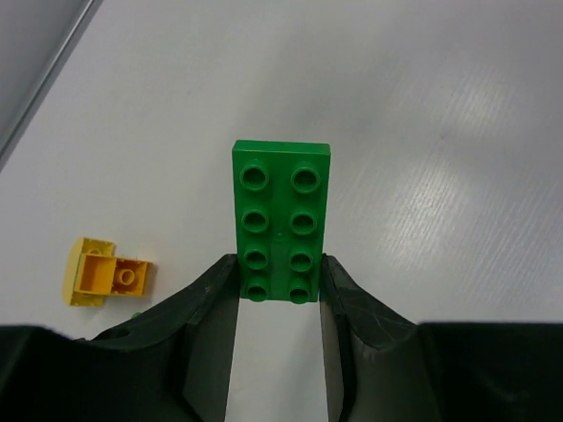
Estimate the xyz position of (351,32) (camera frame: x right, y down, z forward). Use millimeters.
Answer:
(66, -167, 350)

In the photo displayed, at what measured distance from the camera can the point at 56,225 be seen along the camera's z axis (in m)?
0.41

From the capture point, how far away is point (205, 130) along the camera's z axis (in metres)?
0.38

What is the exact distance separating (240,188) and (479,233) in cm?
22.5

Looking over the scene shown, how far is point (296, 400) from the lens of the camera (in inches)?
11.38

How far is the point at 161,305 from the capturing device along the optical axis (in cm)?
9.5

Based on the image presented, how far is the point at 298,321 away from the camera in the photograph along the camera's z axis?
0.996ft

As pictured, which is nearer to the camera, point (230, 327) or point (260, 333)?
point (230, 327)

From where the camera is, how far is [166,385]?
0.06 m

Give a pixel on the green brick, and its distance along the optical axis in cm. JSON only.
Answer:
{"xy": [280, 204], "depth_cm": 12.6}

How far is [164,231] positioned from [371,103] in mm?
226

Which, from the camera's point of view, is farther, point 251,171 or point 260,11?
point 260,11

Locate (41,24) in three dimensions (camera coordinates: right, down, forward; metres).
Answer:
(-0.297, -0.231, 0.476)

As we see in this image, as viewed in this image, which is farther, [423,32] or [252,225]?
[423,32]

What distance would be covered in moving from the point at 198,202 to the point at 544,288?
11.45 inches

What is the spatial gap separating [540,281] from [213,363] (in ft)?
0.84

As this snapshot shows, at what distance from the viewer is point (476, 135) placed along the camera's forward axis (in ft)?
0.96

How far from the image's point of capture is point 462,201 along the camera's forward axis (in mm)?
285
